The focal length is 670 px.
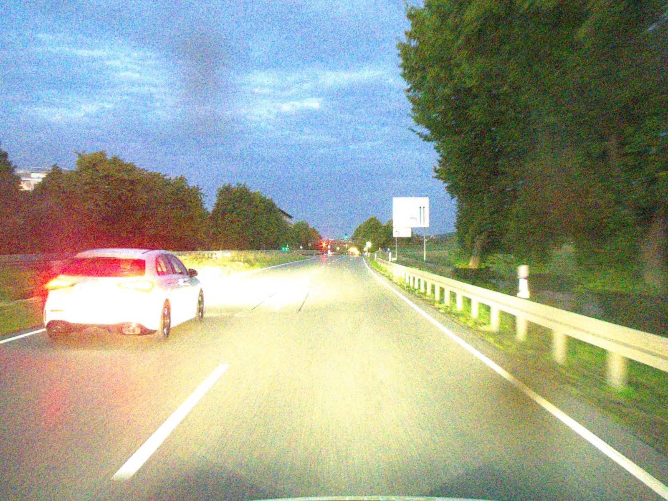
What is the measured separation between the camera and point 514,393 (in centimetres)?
712

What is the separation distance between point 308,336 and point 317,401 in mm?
4798

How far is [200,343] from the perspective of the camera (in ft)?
34.1

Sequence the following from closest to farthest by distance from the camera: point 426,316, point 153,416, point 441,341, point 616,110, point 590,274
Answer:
point 153,416 < point 441,341 < point 616,110 < point 590,274 < point 426,316

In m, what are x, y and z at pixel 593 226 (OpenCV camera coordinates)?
(5.58, -0.50, 14.39)

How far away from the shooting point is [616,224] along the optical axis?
12725mm

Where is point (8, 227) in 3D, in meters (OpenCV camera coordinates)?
(-21.92, -1.47, 45.81)

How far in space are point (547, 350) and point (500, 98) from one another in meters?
12.3

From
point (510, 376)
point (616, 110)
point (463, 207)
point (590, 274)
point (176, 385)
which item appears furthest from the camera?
point (463, 207)

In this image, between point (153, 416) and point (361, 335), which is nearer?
point (153, 416)

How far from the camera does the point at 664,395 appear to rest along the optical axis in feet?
24.8

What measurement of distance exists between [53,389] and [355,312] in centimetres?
918

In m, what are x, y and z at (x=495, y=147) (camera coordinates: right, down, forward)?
(6.22, -3.79, 25.87)

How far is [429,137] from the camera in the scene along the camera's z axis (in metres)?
28.9

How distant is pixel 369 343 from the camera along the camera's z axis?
1073 cm

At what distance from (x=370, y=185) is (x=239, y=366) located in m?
40.1

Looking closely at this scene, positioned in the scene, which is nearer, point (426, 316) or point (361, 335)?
point (361, 335)

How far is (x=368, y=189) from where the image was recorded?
48.0 m

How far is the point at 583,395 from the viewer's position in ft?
23.2

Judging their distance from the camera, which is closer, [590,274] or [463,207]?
[590,274]

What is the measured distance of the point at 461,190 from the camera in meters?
29.2

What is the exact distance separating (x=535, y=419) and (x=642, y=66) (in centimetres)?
723

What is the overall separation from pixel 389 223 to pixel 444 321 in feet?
112
